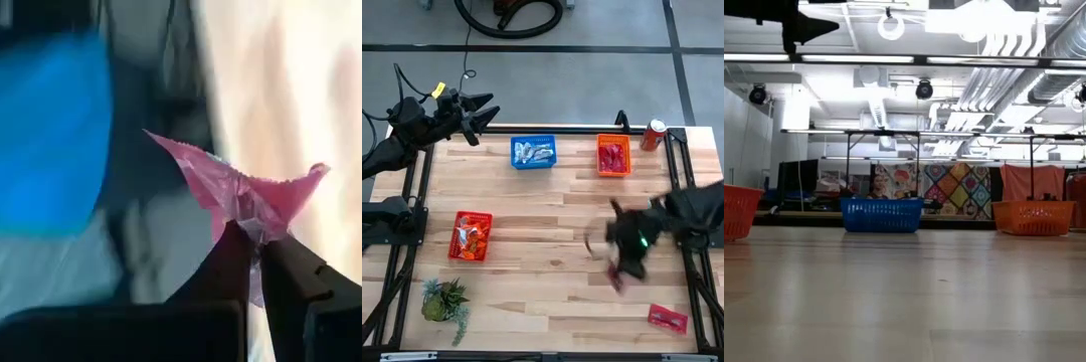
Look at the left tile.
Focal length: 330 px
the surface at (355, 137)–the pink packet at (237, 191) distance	191mm
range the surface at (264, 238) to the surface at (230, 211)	18mm
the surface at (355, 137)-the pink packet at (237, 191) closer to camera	the pink packet at (237, 191)
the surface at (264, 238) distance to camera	90mm
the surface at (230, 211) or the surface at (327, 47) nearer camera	the surface at (230, 211)
